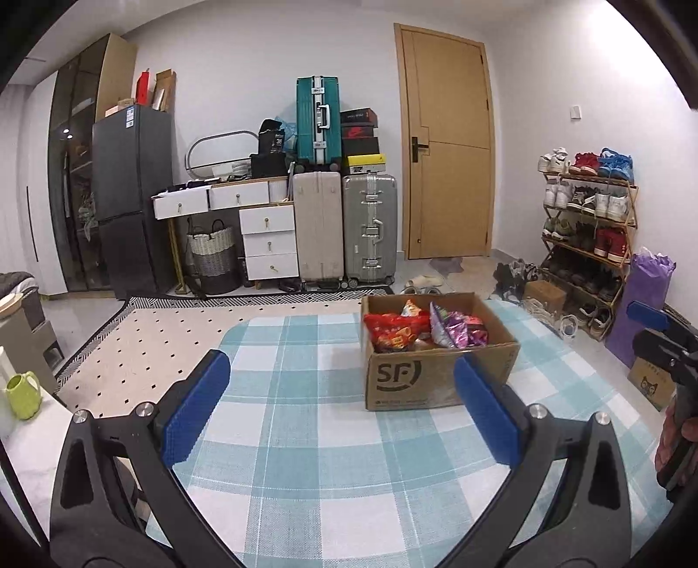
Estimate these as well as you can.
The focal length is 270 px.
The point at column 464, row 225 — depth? 2.313 m.
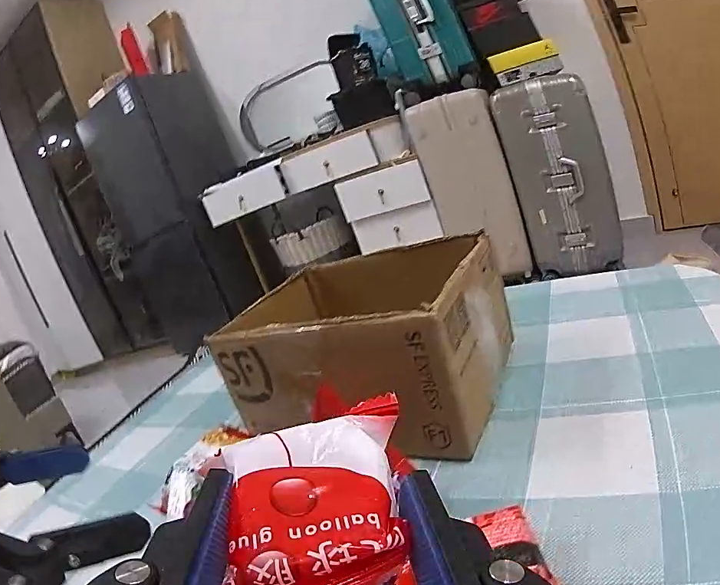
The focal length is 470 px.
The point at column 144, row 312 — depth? 2.600 m.
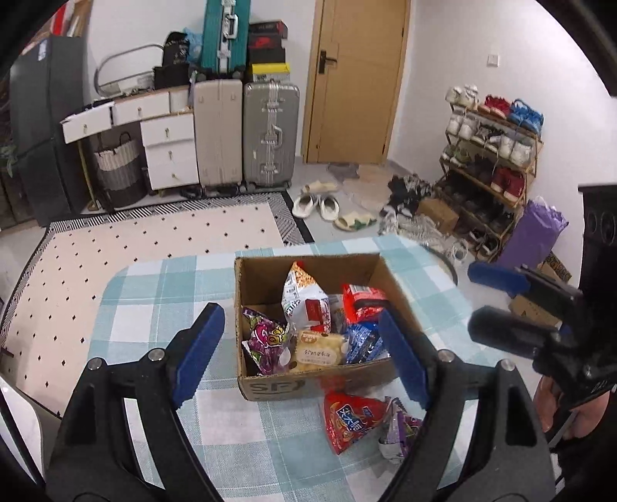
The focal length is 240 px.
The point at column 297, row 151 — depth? 2.071 m.
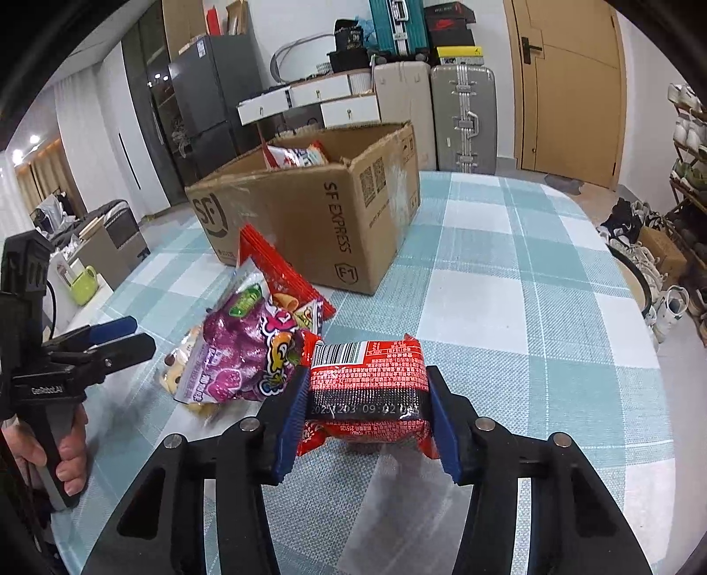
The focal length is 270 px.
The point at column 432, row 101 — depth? 1.135 m.
